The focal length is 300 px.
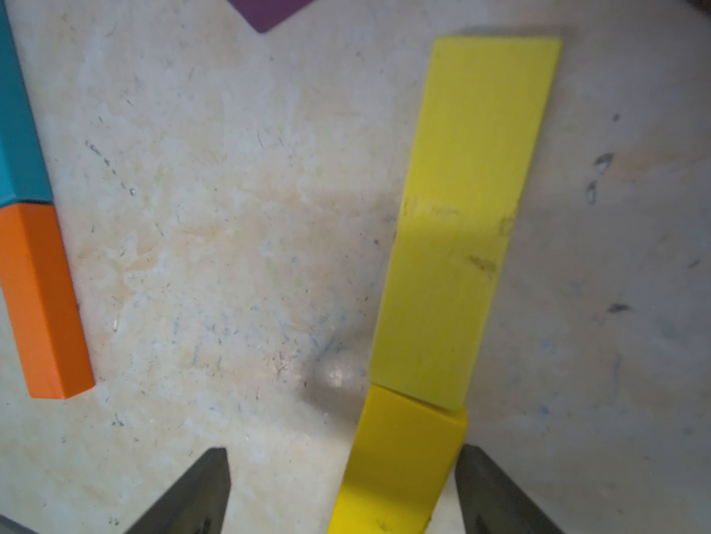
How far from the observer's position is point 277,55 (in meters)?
0.102

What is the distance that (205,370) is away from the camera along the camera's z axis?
126mm

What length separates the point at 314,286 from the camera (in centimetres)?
10.7

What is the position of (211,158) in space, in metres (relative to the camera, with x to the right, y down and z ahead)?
(-0.055, -0.038, 0.114)

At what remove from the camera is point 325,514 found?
11.6 centimetres

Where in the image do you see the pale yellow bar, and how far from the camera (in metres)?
(469, 221), 0.078 metres

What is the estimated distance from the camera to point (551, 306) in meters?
0.087

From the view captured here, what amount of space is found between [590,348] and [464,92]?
0.073 meters

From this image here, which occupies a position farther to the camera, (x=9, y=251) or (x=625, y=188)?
(x=9, y=251)

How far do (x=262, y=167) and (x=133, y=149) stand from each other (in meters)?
0.064

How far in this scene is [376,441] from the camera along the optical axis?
0.288ft

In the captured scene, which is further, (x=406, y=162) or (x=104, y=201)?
(x=104, y=201)

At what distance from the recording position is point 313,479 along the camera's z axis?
11.6 centimetres

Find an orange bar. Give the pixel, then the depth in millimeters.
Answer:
[40, 301], 133 millimeters

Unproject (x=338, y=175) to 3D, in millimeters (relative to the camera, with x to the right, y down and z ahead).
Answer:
(-6, -28, 100)

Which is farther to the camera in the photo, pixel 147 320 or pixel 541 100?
pixel 147 320

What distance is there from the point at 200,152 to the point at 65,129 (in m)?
0.078

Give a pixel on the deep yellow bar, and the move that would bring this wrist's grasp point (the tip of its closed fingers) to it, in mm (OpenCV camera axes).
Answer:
[400,462], offset (16, -2, -6)

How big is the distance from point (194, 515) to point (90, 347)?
5.00 inches

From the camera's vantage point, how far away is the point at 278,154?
0.106 metres
